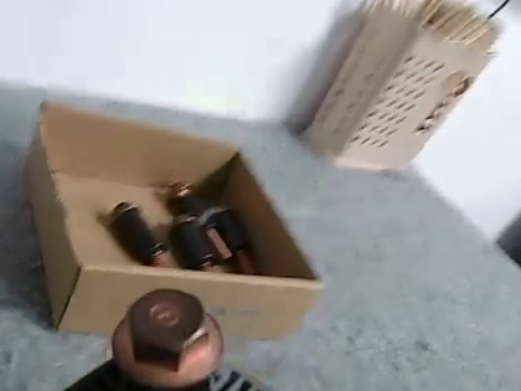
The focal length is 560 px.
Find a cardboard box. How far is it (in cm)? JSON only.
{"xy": [91, 163], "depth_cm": 40.3}
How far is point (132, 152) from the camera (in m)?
0.41
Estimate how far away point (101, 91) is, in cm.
52.2
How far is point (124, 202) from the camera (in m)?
0.38
